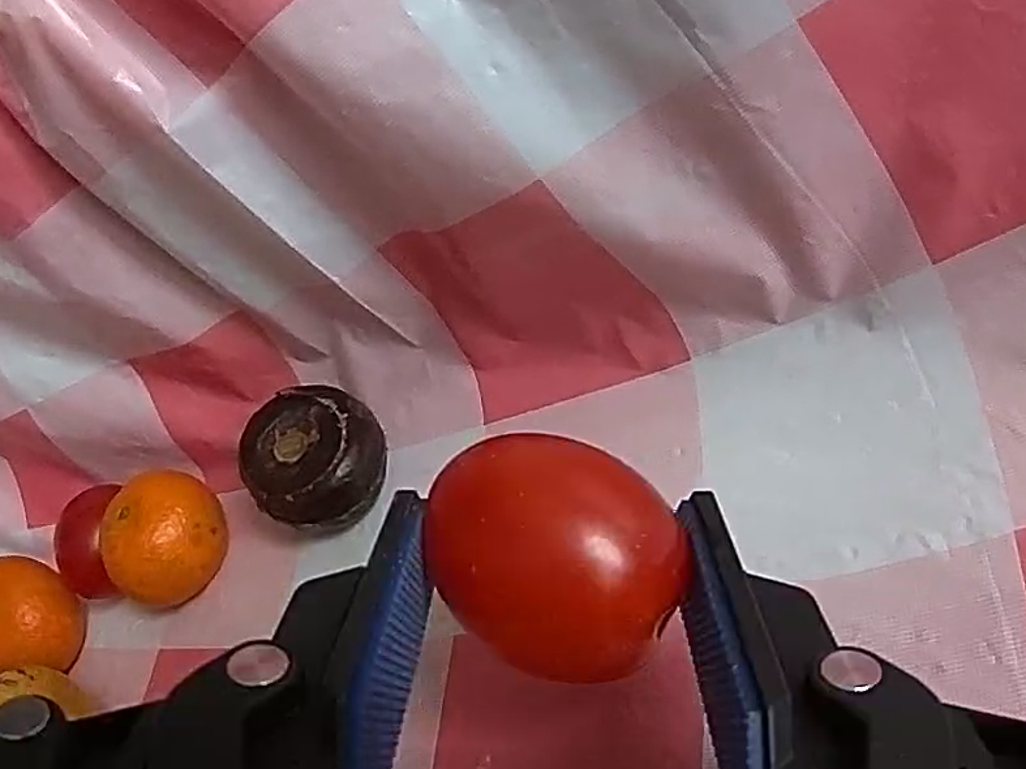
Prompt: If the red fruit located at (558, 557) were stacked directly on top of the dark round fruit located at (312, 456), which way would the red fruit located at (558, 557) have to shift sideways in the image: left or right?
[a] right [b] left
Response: b

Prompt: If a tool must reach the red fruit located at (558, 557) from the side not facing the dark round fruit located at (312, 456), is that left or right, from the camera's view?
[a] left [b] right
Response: b

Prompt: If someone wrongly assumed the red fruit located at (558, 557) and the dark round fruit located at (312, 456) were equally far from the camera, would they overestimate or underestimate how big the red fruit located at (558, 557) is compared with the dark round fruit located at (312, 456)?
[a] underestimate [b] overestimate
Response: b

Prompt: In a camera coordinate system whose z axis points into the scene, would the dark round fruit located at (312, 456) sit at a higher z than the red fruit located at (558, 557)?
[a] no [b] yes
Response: b

